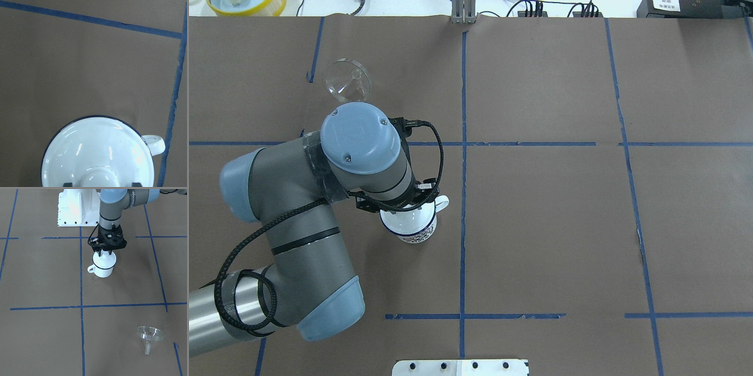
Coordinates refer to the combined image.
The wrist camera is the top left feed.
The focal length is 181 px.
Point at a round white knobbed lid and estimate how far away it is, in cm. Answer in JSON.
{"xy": [97, 154], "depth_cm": 16.9}
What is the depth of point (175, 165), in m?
0.278
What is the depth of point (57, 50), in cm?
28.3
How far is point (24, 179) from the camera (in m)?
0.274
